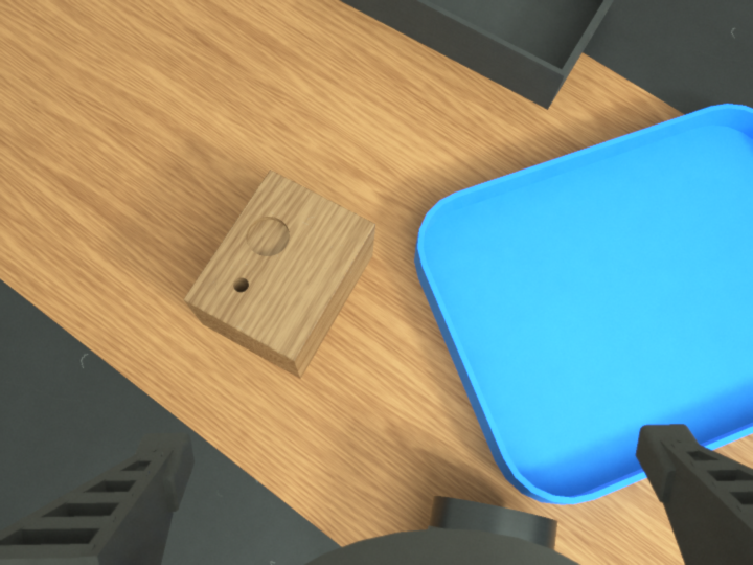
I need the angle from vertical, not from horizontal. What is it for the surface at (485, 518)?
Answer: 73°.
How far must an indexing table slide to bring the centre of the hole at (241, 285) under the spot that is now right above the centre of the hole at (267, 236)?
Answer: 3.1 cm.
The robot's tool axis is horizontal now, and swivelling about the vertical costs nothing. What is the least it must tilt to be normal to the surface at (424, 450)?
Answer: 90°.
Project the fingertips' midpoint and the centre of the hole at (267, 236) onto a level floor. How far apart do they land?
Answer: 14.3 cm.
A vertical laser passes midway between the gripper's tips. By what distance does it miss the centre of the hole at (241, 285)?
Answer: 12.5 cm.
